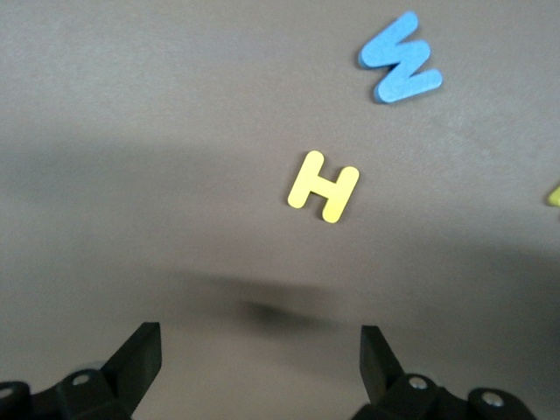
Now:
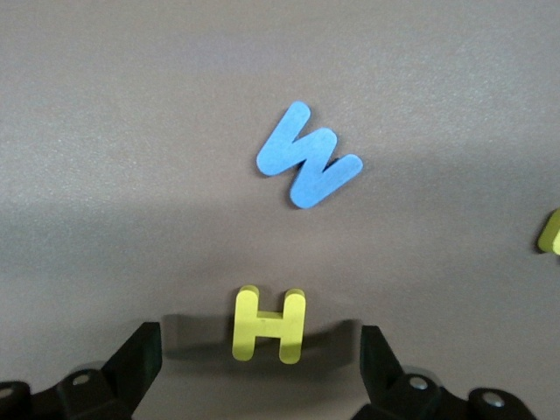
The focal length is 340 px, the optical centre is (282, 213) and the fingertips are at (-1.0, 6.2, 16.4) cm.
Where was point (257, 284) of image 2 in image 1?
[324, 154]
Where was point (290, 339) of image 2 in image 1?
[335, 201]
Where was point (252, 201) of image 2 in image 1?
[344, 86]
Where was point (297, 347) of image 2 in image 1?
[339, 209]
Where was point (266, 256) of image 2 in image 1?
[339, 134]
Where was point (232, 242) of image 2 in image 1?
[315, 115]
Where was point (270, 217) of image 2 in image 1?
[353, 103]
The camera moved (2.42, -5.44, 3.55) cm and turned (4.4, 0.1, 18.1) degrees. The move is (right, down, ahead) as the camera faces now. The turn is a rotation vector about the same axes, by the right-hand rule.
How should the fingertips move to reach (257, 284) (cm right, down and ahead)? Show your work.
Same point in image 1: (324, 154)
Lens distortion: small
With the camera's turn undone = (324, 154) rotated by (-4.4, -0.1, -18.1) degrees = (307, 170)
Parallax in y = 170 − 284 = -114 px
Pixels from centre = 170 − 213 = -43 px
Depth = (focal length × move down − pixels from centre × move ahead) ÷ parallax = (340 × (-5.44) − (-43) × 3.55) ÷ (-114) = (-1849.6 − (-152.65)) ÷ (-114) = -1696.95 ÷ (-114) = 14.9 cm
Right of the camera = (x − centre x) × depth ÷ focal length = (257 − 282) × 14.9 ÷ 340 = -1.1 cm
Down from the camera = (y − centre y) × depth ÷ focal length = (284 − 213) × 14.9 ÷ 340 = 3.1 cm
Offset = (right, down, depth) − fingertips = (-1.1, 3.1, 14.9) − (-1.0, 6.2, 16.4) = (-0.1, -3.1, -1.5) cm
If I closed now, would that point be between the fingertips? no
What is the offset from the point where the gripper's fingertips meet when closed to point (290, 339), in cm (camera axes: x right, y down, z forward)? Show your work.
Same point in image 1: (335, 201)
Lens distortion: small
With the camera's turn undone = (335, 201) rotated by (-4.4, -0.1, -18.1) degrees = (332, 211)
Parallax in y = 211 − 339 = -128 px
Pixels from centre = 211 − 213 = -2 px
Depth = (focal length × move down − pixels from centre × move ahead) ÷ parallax = (340 × (-5.44) − (-2) × 3.55) ÷ (-128) = (-1849.6 − (-7.1)) ÷ (-128) = -1842.5 ÷ (-128) = 14.4 cm
Right of the camera = (x − centre x) × depth ÷ focal length = (290 − 282) × 14.4 ÷ 340 = 0.3 cm
Down from the camera = (y − centre y) × depth ÷ focal length = (339 − 213) × 14.4 ÷ 340 = 5.3 cm
Offset = (right, down, depth) − fingertips = (0.3, 5.3, 14.4) − (-1.0, 6.2, 16.4) = (1.3, -0.9, -2.0) cm
If I closed now, would that point be between the fingertips? maybe
